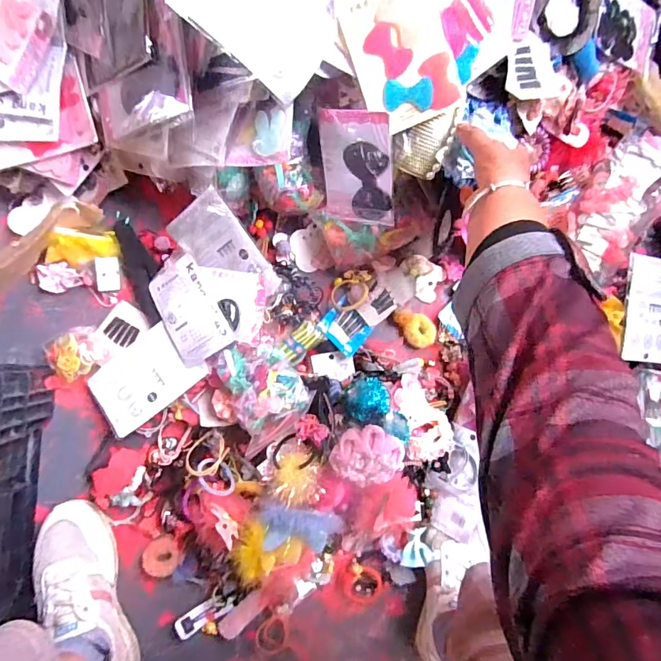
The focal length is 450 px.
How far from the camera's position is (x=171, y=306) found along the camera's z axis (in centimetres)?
57.8

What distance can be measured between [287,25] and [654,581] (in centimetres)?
50.9

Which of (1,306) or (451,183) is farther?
(1,306)

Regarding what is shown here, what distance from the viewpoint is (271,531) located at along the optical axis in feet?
1.759

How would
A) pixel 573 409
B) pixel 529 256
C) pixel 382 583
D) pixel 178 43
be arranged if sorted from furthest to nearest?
pixel 382 583 > pixel 178 43 > pixel 529 256 > pixel 573 409

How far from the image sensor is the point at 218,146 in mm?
485

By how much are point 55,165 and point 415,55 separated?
1.476 feet

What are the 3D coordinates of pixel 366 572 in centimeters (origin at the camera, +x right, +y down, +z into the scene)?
(5.0, 33.9, 62.8)

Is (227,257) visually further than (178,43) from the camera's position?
Yes

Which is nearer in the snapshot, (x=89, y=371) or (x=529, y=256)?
(x=529, y=256)

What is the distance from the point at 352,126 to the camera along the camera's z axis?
1.612 ft

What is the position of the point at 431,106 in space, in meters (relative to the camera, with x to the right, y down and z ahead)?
(0.108, -0.239, 0.478)

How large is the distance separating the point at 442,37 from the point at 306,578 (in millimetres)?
663

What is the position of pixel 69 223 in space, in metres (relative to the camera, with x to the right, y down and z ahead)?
(-0.343, -0.140, 0.588)

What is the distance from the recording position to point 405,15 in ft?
1.482

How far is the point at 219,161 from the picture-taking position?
48.8cm

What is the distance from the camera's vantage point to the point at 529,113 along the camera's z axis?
0.536m

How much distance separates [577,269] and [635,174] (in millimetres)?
351

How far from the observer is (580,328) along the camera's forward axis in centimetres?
28.7

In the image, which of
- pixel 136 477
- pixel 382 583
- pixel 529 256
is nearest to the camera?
pixel 529 256

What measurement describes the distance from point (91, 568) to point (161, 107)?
543mm

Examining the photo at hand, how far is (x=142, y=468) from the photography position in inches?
22.64

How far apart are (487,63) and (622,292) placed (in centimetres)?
34.5
